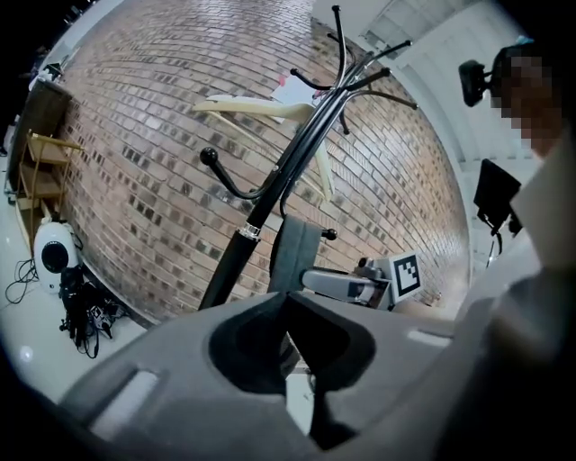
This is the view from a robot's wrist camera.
Q1. Which is further into the scene, the rack at (270,197) or the bag at (293,257)?
A1. The rack

Q2. Which is further into the scene, the spot at (378,279) or the spot at (195,233)?
A2. The spot at (195,233)

Q3. Which is further into the scene, the spot at (253,234) or the spot at (343,200)?
A3. The spot at (343,200)

Q4. Which is further into the scene, the spot at (303,182) or the spot at (331,251)?
A4. The spot at (331,251)

